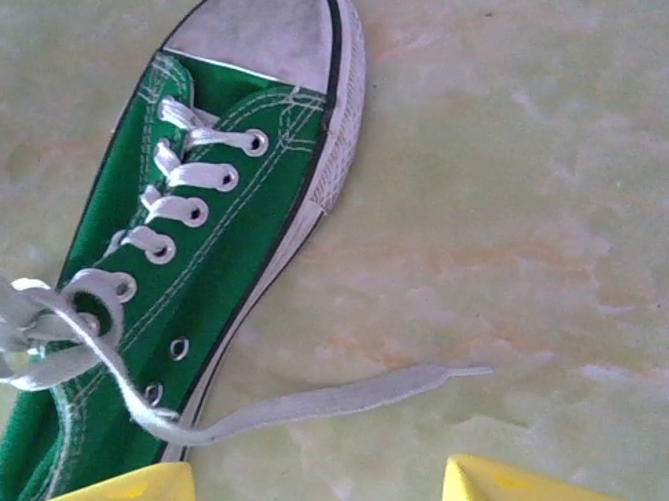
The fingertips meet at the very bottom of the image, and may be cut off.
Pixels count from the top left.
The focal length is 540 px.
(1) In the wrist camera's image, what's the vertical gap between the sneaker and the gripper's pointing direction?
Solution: 30 mm up
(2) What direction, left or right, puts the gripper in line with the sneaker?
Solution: Left
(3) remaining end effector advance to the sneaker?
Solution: About 116 mm
